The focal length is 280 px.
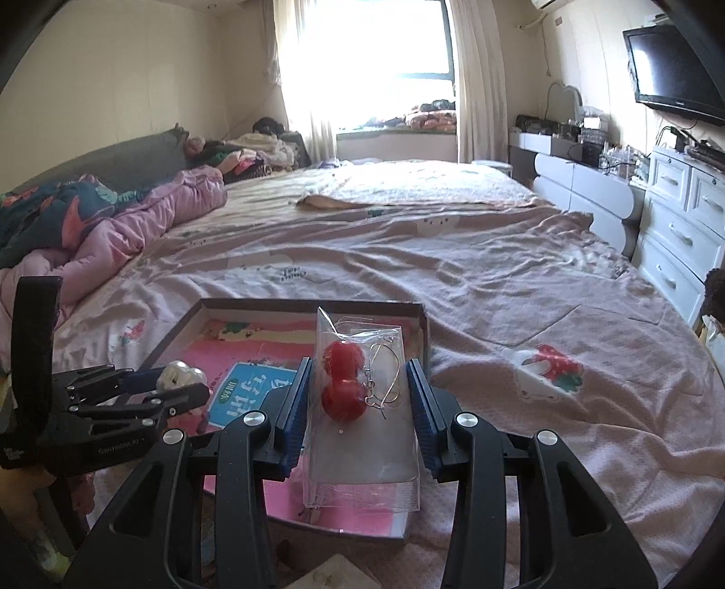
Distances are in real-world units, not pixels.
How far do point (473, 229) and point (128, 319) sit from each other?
70.1 centimetres

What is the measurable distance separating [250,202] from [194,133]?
182.9 cm

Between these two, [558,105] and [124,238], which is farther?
[558,105]

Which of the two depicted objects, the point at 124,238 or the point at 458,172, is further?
the point at 458,172

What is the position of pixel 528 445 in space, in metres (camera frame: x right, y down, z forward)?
(0.051, 0.044, 0.064)

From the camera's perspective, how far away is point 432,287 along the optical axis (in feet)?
1.213

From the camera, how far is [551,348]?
0.796 feet

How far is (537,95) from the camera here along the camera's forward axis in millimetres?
1760

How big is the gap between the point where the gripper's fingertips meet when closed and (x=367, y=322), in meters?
0.181

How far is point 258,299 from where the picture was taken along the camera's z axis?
1.096 feet

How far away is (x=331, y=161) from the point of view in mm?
2256

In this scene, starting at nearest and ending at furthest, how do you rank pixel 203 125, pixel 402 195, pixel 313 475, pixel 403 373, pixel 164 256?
1. pixel 313 475
2. pixel 403 373
3. pixel 164 256
4. pixel 402 195
5. pixel 203 125

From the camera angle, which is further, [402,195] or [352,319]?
[402,195]

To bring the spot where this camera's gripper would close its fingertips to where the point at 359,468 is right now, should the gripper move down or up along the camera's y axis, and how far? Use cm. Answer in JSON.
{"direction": "down", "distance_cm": 2.3}

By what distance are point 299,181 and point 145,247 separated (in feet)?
2.702

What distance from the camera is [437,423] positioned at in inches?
2.98

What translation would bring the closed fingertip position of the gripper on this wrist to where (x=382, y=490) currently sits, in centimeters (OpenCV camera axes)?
(1.6, 10.4, 3.8)

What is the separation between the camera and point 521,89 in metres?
1.783

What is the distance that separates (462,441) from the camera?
0.224 ft

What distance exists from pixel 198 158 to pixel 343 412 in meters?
2.398

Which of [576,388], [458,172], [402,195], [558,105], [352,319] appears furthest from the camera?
[558,105]

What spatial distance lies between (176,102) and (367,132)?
1912 mm

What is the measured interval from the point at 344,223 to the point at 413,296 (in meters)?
0.319

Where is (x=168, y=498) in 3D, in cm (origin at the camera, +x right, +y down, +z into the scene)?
(-4.4, 4.6, 3.9)

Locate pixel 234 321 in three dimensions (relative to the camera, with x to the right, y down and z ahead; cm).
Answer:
(-17.1, 3.2, 35.3)

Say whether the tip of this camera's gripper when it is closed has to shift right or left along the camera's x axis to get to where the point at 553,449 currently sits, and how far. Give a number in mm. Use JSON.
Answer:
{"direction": "right", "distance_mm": 52}

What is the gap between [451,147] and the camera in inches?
91.31
